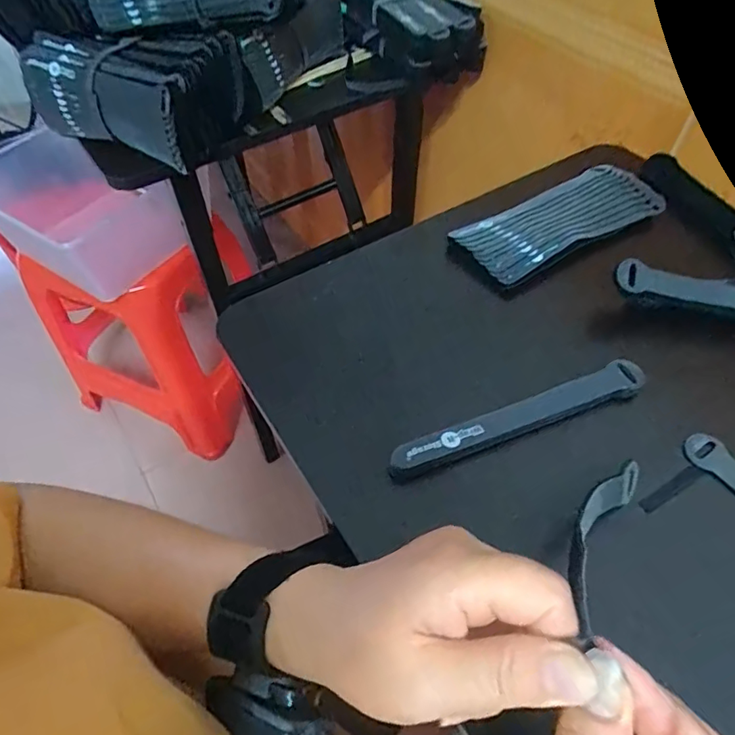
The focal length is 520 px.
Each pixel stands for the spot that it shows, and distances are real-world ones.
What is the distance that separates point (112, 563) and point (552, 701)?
0.239 meters

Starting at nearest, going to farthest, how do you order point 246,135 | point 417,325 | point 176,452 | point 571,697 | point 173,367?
point 571,697 → point 417,325 → point 246,135 → point 173,367 → point 176,452

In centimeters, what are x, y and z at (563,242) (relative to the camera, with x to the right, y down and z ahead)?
(17.6, -11.3, 46.6)

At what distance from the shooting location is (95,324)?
1.154 m

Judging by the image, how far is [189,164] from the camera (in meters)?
0.568

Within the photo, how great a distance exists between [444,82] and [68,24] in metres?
0.433

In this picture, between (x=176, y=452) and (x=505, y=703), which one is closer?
(x=505, y=703)

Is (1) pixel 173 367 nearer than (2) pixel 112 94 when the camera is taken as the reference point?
No

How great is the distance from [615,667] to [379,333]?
0.352 meters

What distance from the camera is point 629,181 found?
1.652 feet

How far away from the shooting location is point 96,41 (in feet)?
1.770

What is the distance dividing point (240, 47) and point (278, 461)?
2.579 ft

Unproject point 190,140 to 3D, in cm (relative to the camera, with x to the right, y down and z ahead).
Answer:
(-18.4, -23.7, 54.1)

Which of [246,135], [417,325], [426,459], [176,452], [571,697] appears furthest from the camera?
[176,452]

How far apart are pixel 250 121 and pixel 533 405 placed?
0.459 metres

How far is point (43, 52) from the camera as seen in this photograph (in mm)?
512

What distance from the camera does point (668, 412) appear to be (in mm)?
461

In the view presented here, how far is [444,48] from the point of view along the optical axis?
0.631 meters

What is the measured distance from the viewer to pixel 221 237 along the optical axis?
0.887 m

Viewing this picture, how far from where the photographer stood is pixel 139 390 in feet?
3.471

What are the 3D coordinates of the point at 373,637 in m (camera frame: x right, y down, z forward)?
(0.002, 0.107, 0.204)

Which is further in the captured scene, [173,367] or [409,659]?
[173,367]

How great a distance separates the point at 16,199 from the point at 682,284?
1117 millimetres
